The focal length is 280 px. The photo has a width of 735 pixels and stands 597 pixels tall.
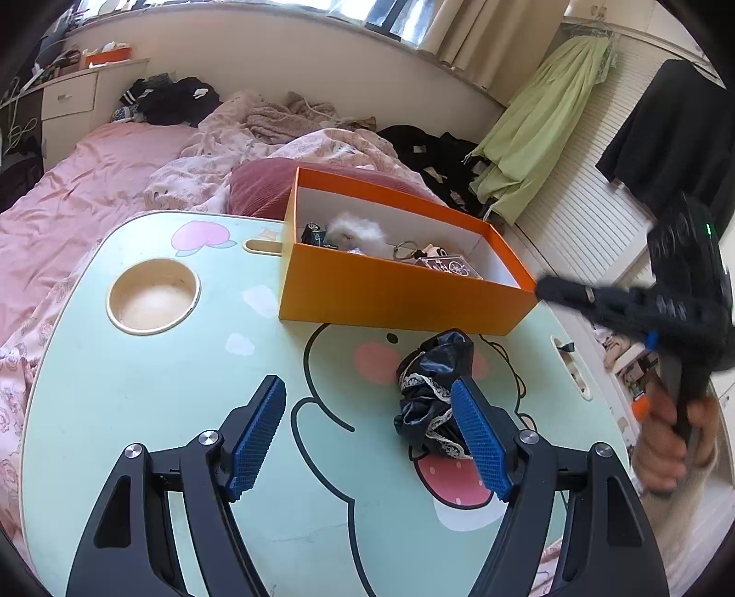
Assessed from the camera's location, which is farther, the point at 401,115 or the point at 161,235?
the point at 401,115

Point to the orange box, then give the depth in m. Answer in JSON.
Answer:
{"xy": [404, 294], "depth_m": 0.201}

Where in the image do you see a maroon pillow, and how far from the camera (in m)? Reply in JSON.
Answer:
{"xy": [262, 188], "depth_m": 0.318}

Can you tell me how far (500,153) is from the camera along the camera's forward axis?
0.954m

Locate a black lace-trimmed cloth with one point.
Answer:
[430,381]

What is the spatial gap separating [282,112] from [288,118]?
0.101 m

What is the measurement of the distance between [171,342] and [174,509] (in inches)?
4.12

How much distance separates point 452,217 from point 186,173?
533 mm

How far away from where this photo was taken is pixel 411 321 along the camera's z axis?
230mm

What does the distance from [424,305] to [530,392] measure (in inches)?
5.93

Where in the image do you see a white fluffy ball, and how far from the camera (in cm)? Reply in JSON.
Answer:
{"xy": [356, 232], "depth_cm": 25.6}

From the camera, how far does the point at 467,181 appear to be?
118.4 centimetres

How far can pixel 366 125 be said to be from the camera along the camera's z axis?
3.569 feet

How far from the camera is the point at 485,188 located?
1074mm

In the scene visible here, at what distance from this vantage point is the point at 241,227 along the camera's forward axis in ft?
0.840

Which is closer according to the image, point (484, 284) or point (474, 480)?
point (474, 480)

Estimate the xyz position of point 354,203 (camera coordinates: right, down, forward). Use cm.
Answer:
(-1.2, -10.5, 27.1)

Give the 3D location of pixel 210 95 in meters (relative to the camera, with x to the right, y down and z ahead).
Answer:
(-0.654, -0.888, 0.790)

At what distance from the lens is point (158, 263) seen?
187mm

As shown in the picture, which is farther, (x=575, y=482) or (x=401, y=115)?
(x=401, y=115)

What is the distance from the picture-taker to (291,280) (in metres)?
0.173

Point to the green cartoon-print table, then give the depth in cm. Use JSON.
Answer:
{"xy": [138, 391], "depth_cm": 12.0}
